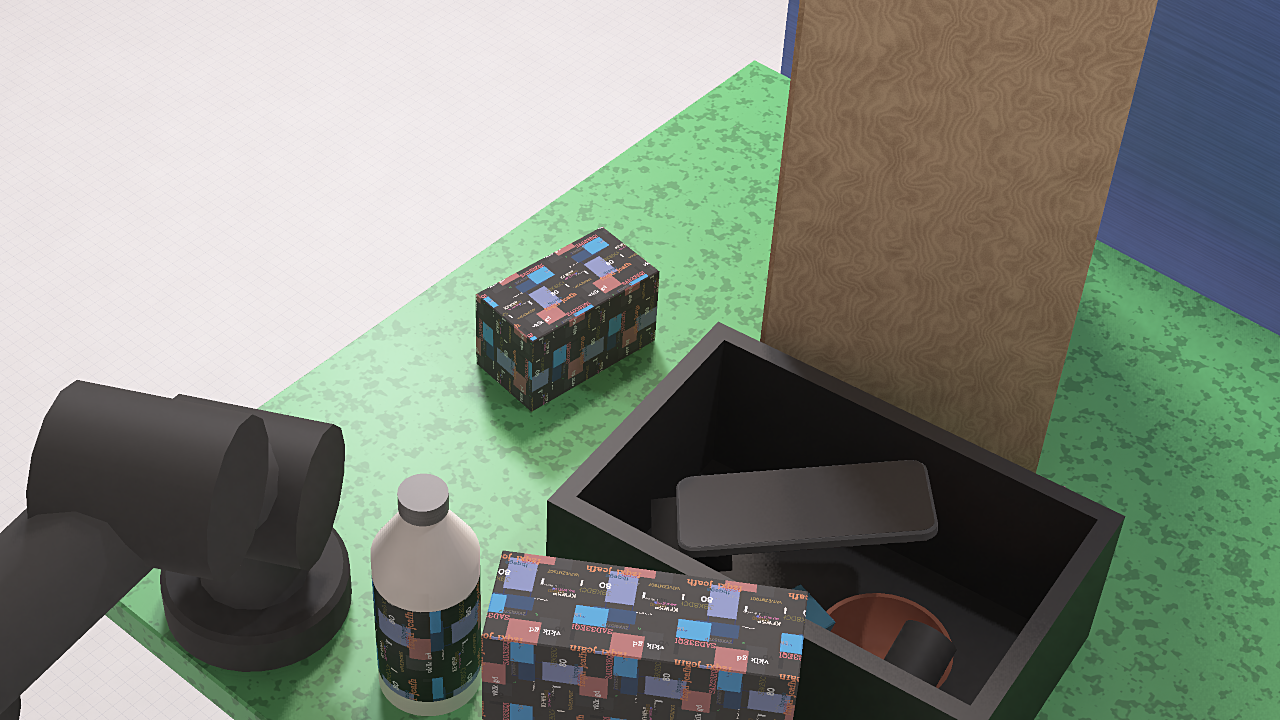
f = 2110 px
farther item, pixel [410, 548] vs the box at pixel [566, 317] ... The box at pixel [566, 317].
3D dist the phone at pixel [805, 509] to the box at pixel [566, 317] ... 0.26 m.
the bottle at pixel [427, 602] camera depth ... 1.25 m.
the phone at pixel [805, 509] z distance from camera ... 1.32 m.
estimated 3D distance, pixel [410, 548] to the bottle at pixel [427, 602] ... 0.04 m.
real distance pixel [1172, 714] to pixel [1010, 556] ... 0.14 m.
